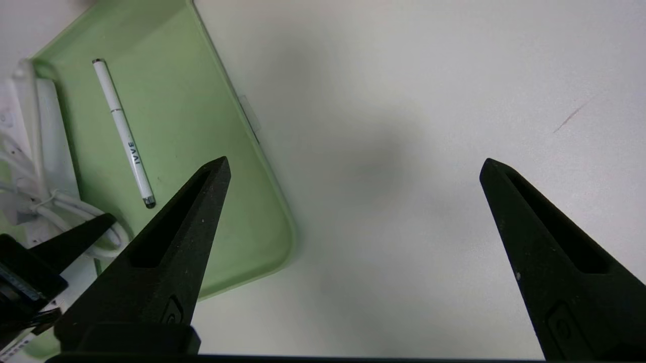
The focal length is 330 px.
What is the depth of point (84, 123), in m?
0.310
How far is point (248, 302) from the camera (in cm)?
28.9
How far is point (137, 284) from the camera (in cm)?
6.6
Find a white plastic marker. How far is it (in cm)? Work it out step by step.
Pixel: (99, 64)
Endpoints: (97, 59), (152, 207)
Size in pixels = √((152 − 97)² + (207 − 59)²) = 158 px
True size ≈ 13.9 cm
Depth = focal length × true size / size in pixels = 330 × 13.9 / 158 = 29.0 cm
